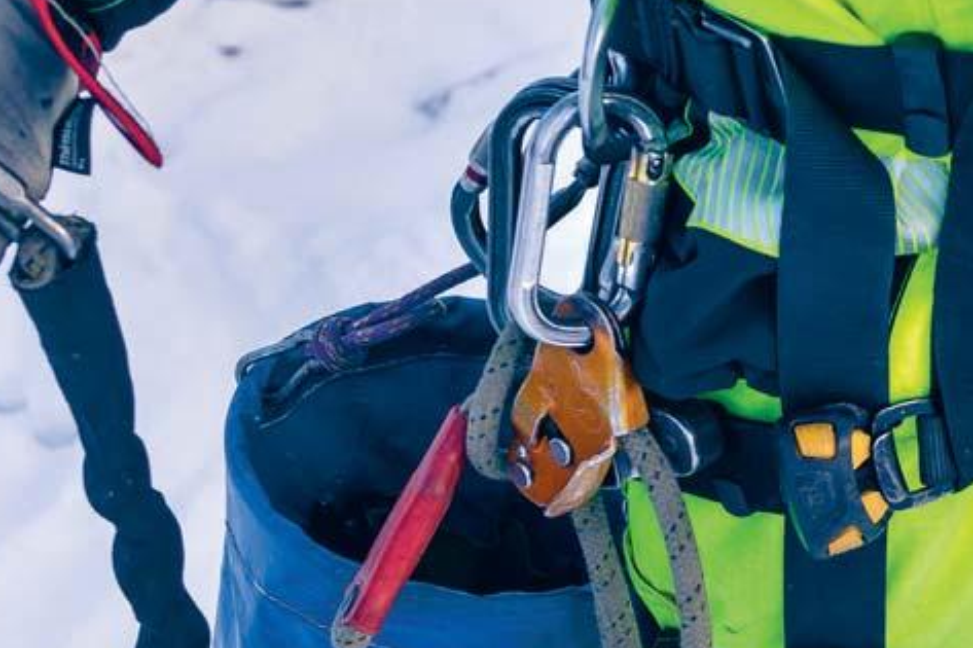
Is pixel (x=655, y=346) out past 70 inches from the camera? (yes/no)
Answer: no
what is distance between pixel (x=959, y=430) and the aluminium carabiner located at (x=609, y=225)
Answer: It's about 6.1 inches.
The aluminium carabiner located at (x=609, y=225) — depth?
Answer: 41.3 inches.
